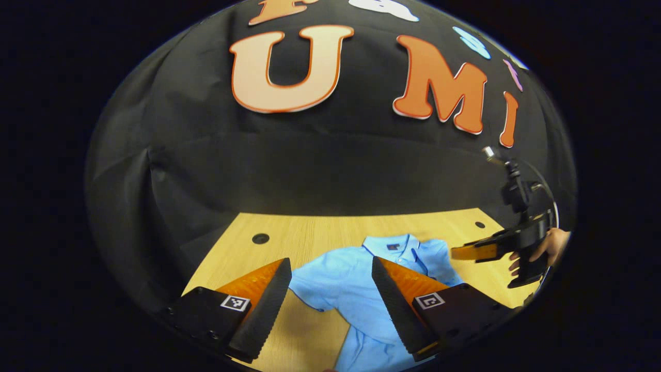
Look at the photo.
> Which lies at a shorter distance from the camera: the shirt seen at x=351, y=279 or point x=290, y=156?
shirt seen at x=351, y=279
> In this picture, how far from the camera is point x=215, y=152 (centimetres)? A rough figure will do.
42
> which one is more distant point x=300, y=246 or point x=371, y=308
point x=300, y=246
